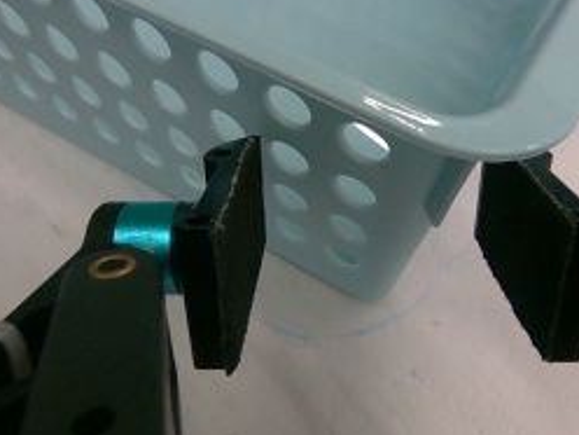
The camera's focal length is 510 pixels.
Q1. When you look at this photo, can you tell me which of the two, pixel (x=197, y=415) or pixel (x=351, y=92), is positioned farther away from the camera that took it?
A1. pixel (x=197, y=415)

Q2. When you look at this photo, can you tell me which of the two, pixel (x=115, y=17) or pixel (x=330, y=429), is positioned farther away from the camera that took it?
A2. pixel (x=330, y=429)

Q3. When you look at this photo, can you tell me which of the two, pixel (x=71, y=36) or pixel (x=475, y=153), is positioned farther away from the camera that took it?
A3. pixel (x=71, y=36)

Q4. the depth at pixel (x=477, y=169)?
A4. 170 millimeters

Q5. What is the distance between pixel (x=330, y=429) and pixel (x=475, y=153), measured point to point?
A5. 86 millimeters

